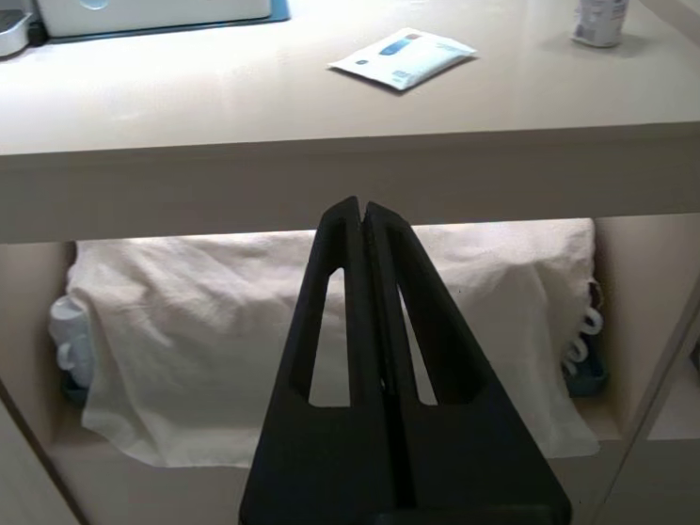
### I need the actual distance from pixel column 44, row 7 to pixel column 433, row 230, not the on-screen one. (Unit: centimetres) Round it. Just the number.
57

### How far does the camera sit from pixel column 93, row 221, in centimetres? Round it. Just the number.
57

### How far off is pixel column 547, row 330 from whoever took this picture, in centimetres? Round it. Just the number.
83

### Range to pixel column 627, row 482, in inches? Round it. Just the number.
37

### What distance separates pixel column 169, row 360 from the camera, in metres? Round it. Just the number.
0.85

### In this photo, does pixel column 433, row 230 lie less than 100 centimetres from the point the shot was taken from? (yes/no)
Yes

